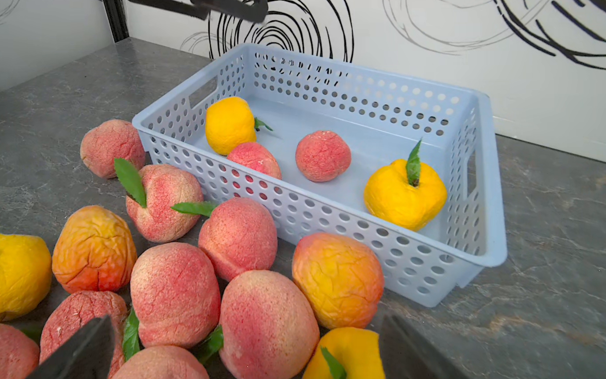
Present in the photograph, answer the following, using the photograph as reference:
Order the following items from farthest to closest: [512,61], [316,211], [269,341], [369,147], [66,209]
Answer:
[512,61], [369,147], [66,209], [316,211], [269,341]

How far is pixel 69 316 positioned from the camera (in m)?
0.187

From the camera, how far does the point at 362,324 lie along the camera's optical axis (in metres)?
0.239

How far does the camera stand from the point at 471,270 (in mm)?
241

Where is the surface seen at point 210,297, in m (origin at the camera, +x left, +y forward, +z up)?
(0.069, 0.216, -0.073)

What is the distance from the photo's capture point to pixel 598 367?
0.285 metres

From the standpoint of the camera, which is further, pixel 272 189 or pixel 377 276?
pixel 272 189

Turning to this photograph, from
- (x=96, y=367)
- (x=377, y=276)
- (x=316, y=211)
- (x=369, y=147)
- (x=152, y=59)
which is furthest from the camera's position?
(x=152, y=59)

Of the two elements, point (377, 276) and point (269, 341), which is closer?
point (269, 341)

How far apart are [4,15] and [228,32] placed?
17.07 inches

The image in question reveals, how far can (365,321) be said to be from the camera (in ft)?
0.781

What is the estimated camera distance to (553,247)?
362 mm

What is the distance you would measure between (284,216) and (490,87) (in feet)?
1.341

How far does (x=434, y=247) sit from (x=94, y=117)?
1.578ft

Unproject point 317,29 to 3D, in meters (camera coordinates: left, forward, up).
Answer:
(-0.023, 0.539, 0.275)

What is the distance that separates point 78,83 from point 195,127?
309mm

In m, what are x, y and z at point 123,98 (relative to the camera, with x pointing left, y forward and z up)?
(0.313, 0.462, 0.147)

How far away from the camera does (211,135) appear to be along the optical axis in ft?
1.160

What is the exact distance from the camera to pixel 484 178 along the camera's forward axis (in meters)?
0.292

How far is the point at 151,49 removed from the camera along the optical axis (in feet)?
1.986

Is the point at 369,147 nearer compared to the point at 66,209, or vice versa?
the point at 66,209

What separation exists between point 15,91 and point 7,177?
24.6cm

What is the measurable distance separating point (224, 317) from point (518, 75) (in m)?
0.515
